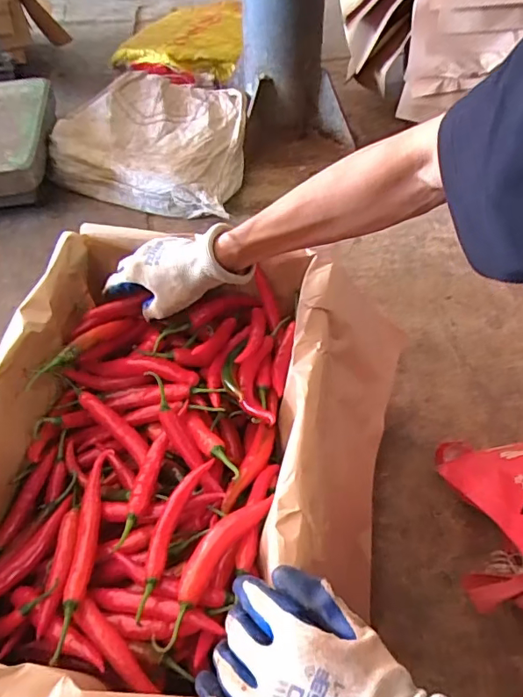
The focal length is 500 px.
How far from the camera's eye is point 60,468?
48.3 cm

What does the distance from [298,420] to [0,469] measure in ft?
0.89

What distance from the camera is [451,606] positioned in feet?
1.72

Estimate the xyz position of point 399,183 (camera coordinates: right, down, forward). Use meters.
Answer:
(0.109, -0.131, 0.413)

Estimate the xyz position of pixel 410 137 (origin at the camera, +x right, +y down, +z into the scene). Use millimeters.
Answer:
(114, -161, 401)

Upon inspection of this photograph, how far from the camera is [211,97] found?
113.7cm

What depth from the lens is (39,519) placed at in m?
0.44

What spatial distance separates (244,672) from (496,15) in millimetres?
1105

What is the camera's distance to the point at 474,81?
1.03 metres

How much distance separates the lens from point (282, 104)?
1.10 metres

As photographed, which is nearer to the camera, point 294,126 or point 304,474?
point 304,474

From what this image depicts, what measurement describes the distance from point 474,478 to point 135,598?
37.6cm

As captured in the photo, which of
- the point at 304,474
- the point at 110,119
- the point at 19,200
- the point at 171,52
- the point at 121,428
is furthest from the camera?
the point at 171,52

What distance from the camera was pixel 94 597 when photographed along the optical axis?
0.40 metres

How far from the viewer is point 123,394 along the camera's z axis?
1.740 feet

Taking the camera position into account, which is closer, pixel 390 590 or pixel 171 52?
pixel 390 590

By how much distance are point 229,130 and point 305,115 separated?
0.637 feet

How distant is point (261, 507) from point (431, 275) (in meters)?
0.59

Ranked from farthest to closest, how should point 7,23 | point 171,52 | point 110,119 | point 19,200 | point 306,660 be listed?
point 7,23, point 171,52, point 110,119, point 19,200, point 306,660

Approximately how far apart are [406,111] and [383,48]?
134 millimetres

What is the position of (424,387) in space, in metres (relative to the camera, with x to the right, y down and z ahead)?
(0.228, 0.056, 0.714)

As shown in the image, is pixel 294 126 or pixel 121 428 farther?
pixel 294 126

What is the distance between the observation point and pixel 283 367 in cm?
52.8
